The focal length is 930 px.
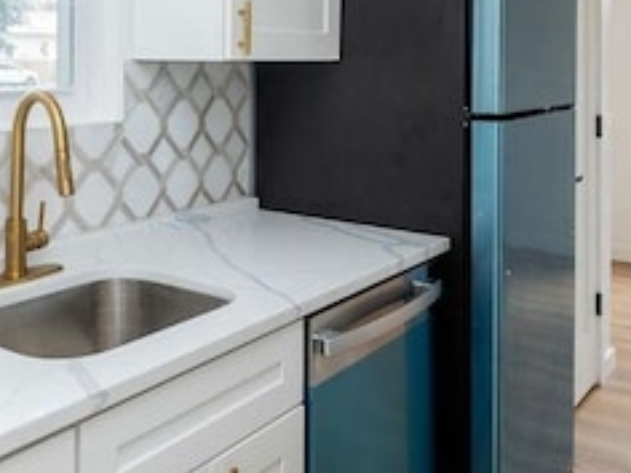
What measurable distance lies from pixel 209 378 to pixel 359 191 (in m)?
1.10

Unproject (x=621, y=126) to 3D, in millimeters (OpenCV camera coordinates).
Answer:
(1913, -714, 6259)

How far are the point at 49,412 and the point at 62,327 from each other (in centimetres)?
76

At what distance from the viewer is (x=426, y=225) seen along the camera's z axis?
8.01ft

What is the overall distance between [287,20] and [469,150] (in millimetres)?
548

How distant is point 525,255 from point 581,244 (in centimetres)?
138

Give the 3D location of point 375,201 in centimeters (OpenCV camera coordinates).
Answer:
(15, -9, 251)

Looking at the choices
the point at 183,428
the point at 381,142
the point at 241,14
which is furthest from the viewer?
the point at 381,142

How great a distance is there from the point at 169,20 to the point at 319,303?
790 mm

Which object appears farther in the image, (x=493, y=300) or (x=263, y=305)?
(x=493, y=300)

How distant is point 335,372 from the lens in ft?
6.26

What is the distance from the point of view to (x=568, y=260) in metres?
2.93

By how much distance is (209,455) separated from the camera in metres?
1.55

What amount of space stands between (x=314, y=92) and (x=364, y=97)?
6.7 inches

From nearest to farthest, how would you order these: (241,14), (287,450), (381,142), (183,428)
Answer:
(183,428) → (287,450) → (241,14) → (381,142)

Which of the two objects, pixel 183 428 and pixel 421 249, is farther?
pixel 421 249

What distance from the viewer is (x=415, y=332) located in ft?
7.45

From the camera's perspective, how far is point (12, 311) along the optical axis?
5.83 ft

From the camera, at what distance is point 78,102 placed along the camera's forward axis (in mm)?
2204

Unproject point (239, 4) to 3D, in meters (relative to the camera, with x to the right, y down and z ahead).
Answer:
(-0.18, -0.53, 2.09)

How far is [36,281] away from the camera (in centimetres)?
185

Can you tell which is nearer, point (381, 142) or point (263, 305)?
point (263, 305)

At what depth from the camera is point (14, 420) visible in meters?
1.15
